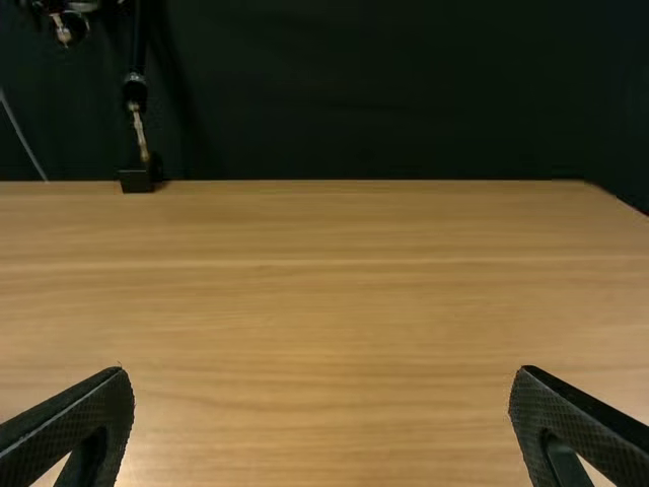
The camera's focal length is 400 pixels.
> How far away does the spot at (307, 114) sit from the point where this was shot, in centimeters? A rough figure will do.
67 centimeters
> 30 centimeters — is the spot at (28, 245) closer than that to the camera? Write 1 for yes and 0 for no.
0
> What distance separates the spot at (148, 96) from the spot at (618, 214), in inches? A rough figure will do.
29 inches
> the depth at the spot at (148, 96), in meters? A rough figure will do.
0.66 meters
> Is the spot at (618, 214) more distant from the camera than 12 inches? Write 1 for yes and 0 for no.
1
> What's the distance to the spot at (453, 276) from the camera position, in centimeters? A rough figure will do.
40 centimeters
